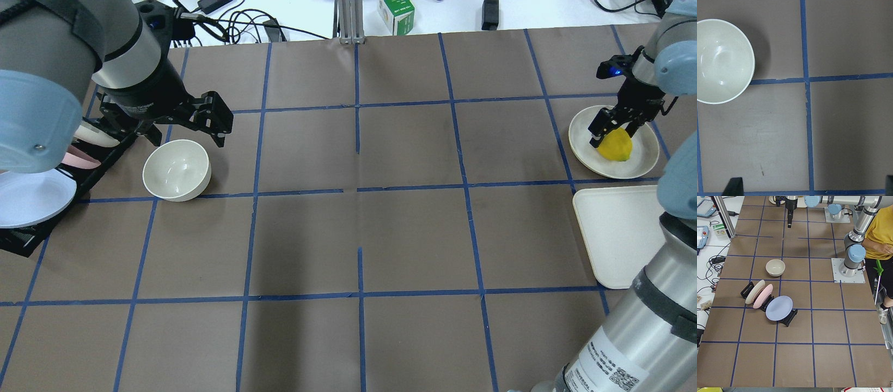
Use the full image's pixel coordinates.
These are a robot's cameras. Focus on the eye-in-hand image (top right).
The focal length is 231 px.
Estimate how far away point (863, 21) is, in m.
0.454
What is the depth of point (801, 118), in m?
0.478
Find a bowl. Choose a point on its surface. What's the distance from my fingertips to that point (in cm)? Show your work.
Where the fingertips would meet: at (812, 180), depth ~ 16.0 cm
Bowl: at (713, 61), depth ~ 47.5 cm
Ahead = object depth - fingertip depth = 47.5 - 16.0 = 31.5 cm
Right of the fingertips ~ -18.0 cm
Down from the fingertips ~ -13.1 cm
Total distance = sqrt(ahead**2 + right**2 + down**2) = sqrt(31.5**2 + (-18.0)**2 + (-13.1)**2) = 38.6 cm
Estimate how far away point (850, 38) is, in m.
0.459
